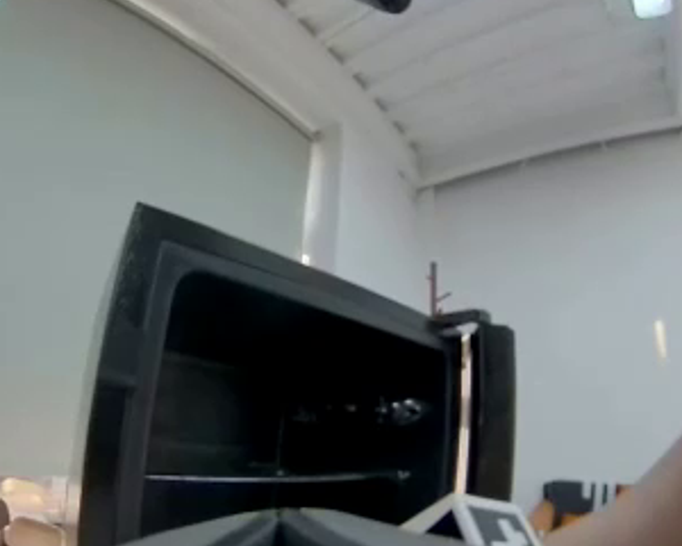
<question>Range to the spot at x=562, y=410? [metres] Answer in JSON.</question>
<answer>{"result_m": 1.84}</answer>
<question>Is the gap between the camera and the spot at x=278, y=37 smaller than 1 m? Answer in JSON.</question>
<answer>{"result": false}</answer>
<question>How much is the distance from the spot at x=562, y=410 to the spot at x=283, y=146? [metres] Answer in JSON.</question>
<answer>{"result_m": 2.23}</answer>
